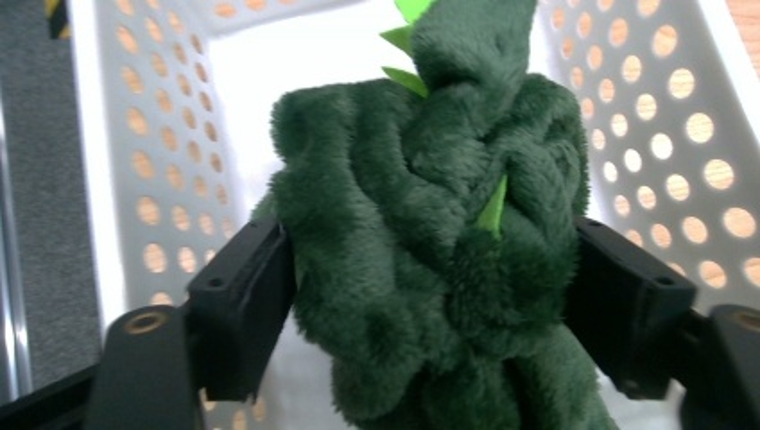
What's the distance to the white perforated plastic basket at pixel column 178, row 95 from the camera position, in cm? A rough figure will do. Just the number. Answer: 14
